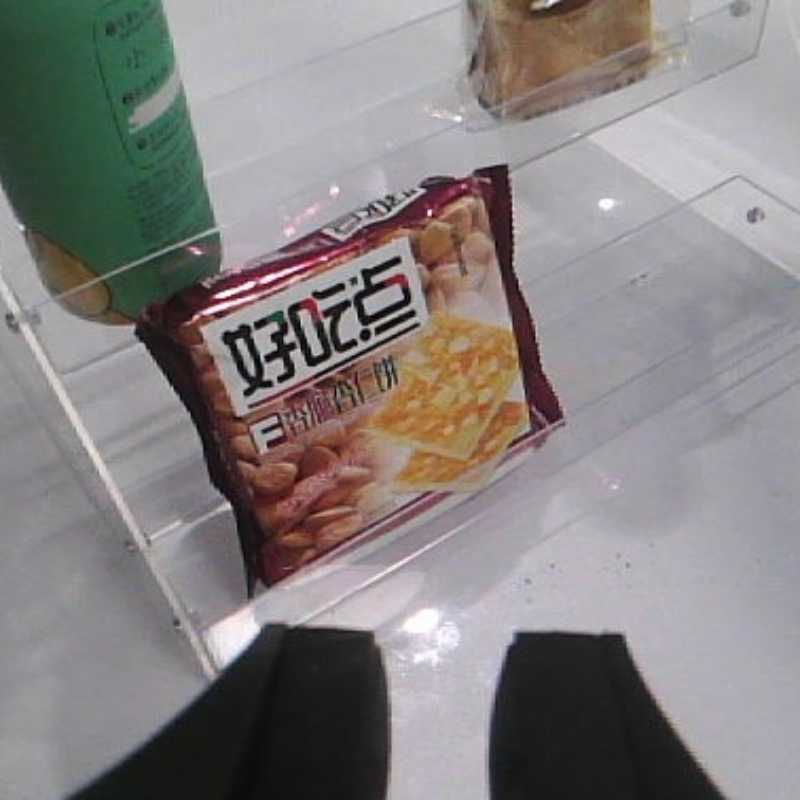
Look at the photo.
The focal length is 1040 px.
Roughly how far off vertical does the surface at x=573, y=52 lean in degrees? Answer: 2
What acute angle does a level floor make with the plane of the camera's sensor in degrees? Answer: 44
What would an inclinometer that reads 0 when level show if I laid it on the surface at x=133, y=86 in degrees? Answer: 87
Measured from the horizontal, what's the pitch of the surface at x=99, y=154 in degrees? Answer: 89
